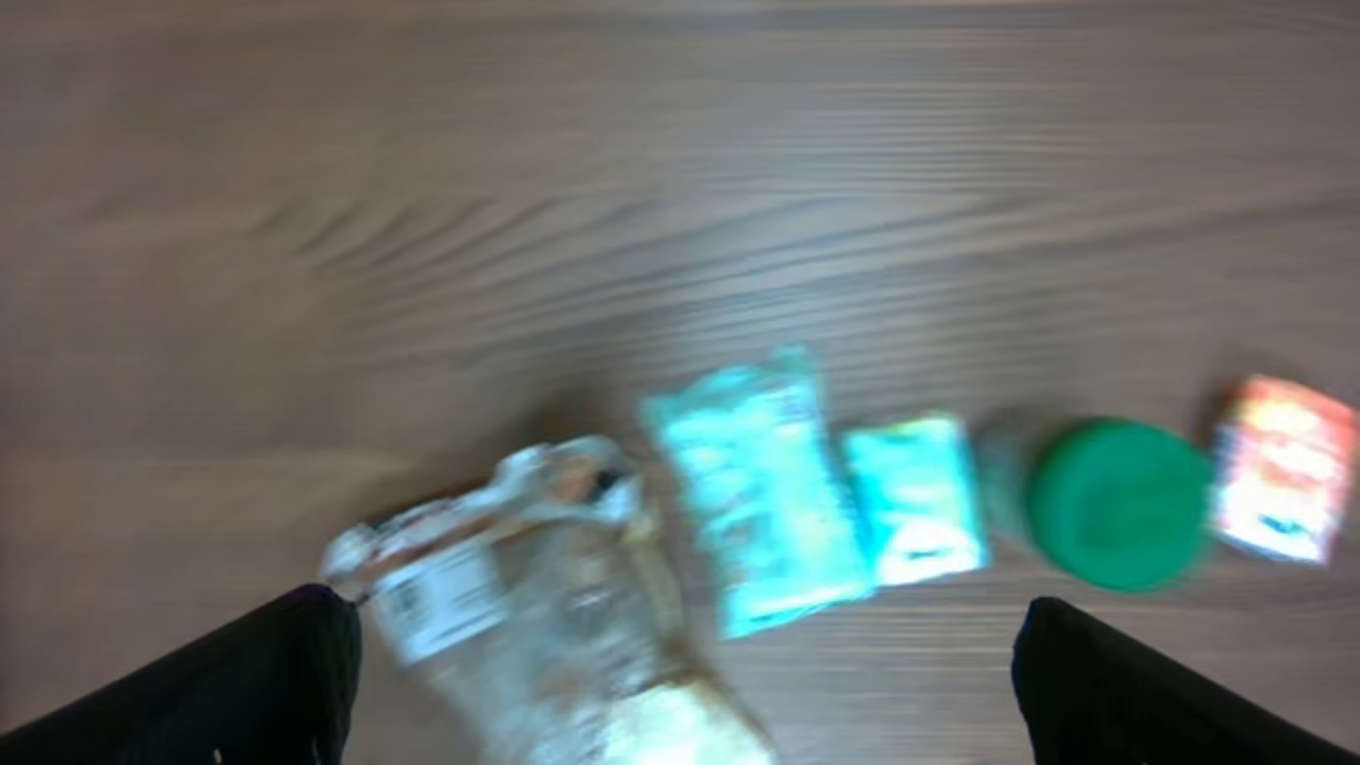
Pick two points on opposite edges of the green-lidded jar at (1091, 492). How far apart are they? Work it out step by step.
Actual size ≈ 6.1 cm
Edge pixels: (1085, 581), (1097, 420)
Apparent size = √((1097 − 1085)² + (581 − 420)²) = 161 px
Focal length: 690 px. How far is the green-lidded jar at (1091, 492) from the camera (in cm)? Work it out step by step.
Distance = focal length × actual size ÷ apparent size = 690 × 6.1 ÷ 161 = 26.1 cm
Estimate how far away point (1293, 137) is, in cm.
34.0
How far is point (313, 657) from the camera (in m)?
0.087
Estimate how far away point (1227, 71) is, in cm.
33.9
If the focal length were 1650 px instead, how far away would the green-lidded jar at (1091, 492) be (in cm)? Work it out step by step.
Distance = focal length × actual size ÷ apparent size = 1650 × 6.1 ÷ 161 = 62.5 cm
